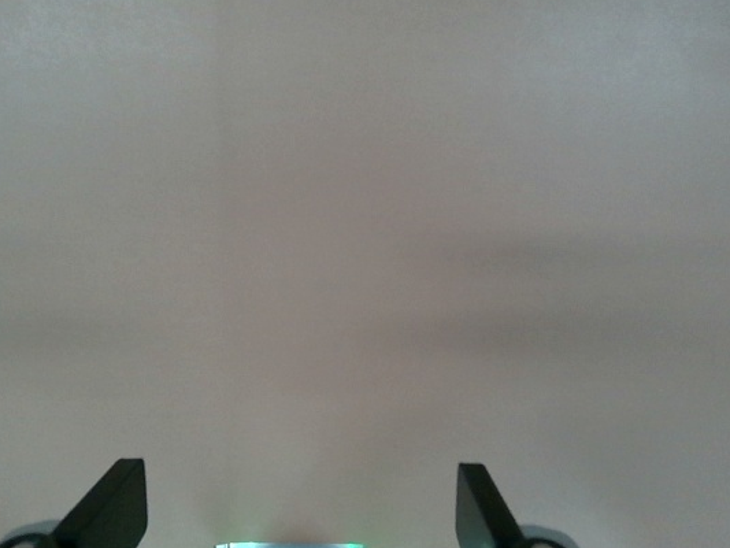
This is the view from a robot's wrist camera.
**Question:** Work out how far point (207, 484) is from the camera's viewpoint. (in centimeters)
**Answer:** 63.7 cm

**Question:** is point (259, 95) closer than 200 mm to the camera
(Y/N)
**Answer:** N

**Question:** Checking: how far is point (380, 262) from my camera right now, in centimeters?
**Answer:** 57.5 cm

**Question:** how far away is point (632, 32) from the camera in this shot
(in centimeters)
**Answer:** 53.1 cm

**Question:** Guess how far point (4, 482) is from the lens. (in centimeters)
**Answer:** 61.4 cm

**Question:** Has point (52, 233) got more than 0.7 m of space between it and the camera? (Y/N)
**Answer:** N

